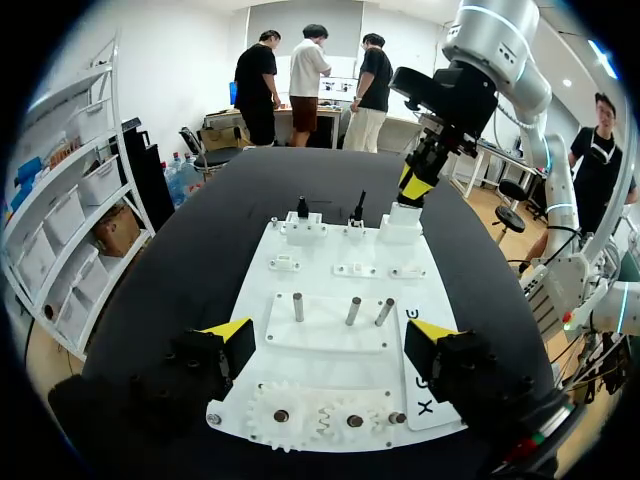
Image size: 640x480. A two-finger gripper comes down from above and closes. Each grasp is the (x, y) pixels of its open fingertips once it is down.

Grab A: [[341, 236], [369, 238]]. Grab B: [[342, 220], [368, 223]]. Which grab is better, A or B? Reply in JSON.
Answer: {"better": "B", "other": "misses"}

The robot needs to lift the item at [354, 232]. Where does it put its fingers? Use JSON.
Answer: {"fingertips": [[337, 213], [374, 214]]}

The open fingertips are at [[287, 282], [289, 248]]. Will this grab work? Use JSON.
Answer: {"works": true}

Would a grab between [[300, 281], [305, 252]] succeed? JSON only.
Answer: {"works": false, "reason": "misses"}

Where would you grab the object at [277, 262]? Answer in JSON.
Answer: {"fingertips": [[282, 280], [285, 250]]}

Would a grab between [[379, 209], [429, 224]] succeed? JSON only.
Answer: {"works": true}

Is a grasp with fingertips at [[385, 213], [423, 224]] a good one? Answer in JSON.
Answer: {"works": true}

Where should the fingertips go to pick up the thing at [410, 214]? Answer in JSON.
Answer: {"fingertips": [[378, 212], [427, 228]]}

